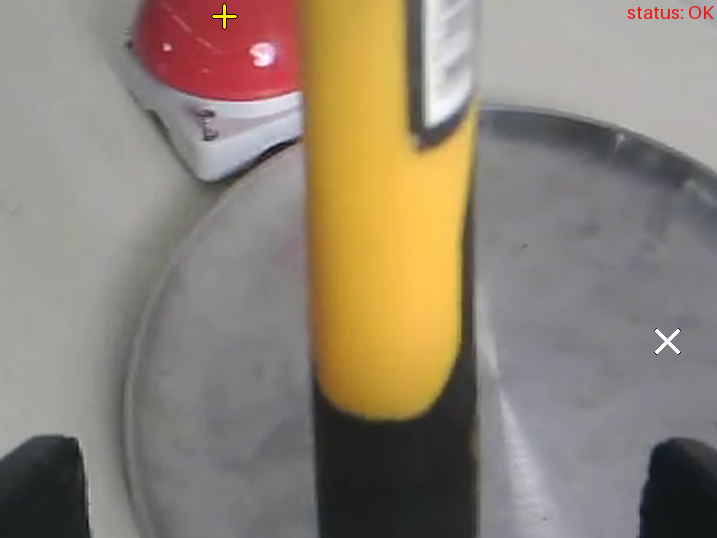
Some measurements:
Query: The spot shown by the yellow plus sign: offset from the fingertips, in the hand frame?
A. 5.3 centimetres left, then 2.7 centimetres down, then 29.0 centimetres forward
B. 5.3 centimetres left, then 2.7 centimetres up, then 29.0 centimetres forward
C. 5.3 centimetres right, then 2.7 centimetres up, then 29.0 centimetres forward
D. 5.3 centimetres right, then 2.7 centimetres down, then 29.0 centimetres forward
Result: B
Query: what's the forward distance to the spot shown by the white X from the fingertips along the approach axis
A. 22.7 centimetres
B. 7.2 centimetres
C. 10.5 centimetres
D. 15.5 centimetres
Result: A
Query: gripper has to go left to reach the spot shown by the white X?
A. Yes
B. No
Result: B
